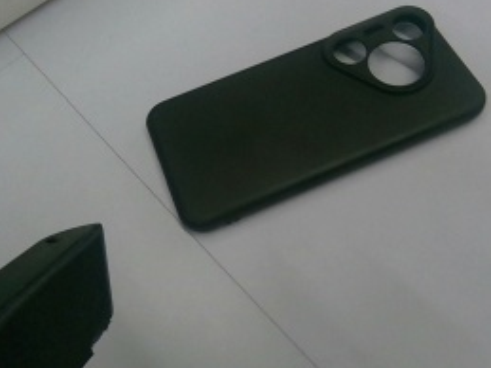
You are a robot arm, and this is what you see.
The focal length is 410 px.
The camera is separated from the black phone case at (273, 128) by 0.207 meters.
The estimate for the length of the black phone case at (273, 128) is 0.163 meters.
